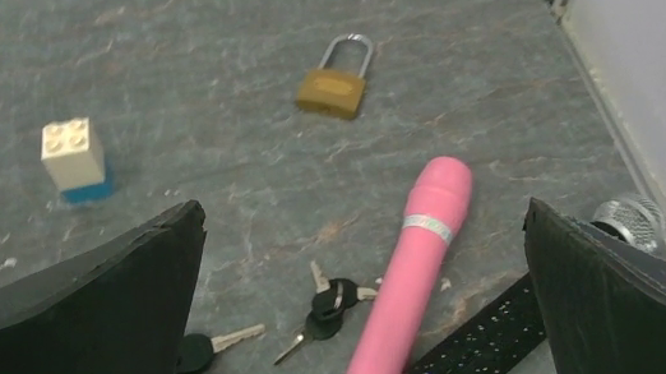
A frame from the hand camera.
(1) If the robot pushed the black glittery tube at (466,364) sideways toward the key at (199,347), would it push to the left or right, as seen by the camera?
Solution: left
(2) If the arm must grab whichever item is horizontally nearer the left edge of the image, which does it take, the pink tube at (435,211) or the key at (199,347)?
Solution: the key
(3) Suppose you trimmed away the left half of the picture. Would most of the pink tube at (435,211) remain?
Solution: yes
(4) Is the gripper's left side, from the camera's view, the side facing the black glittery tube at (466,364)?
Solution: no
